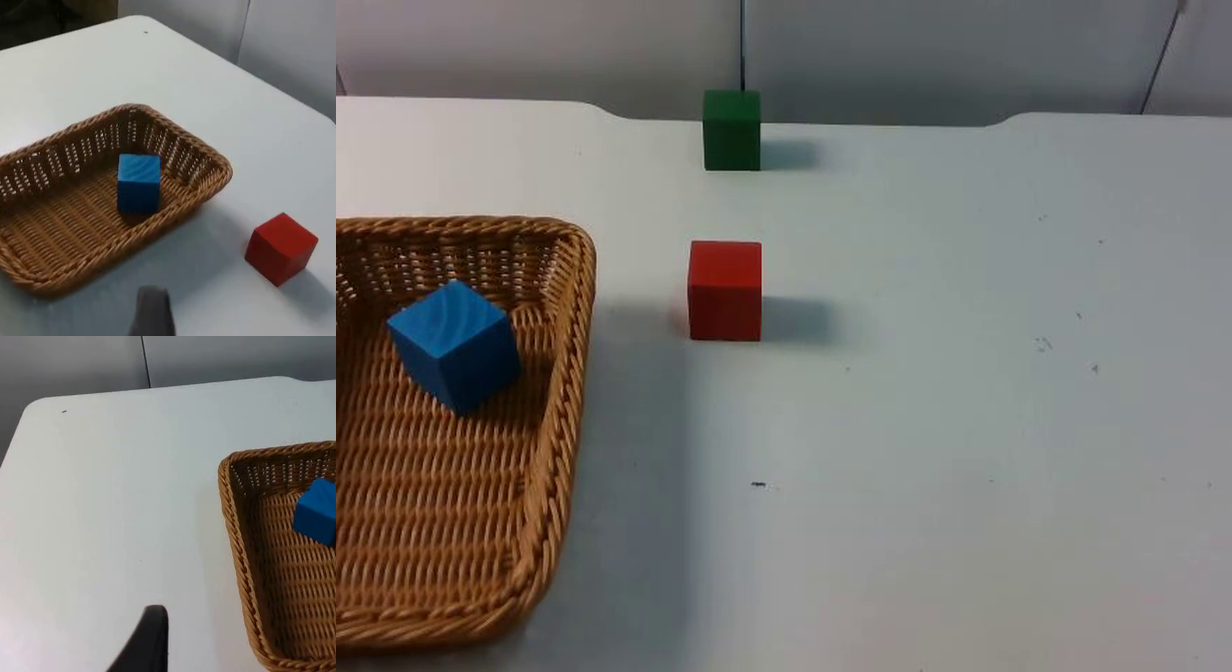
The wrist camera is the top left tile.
> will need to grip the blue cube at (139, 182), how wide is it
a) 25 mm
b) 94 mm
c) 13 mm
d) 49 mm
d
> From the camera, how far is the blue cube at (139, 182)?
a) 283 mm
b) 571 mm
c) 141 mm
b
> How long would the blue cube at (139, 182) be if I held it up to a ruler?
a) 738 mm
b) 157 mm
c) 73 mm
d) 341 mm
c
